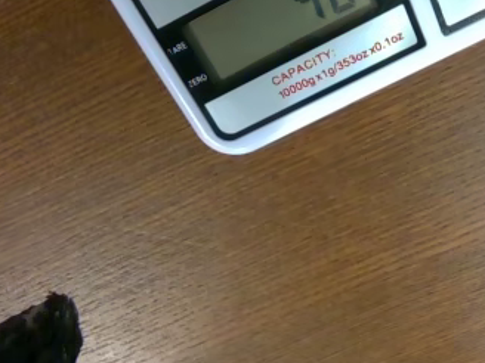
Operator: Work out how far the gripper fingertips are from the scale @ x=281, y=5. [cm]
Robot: About 8.7 cm from the scale @ x=281, y=5.
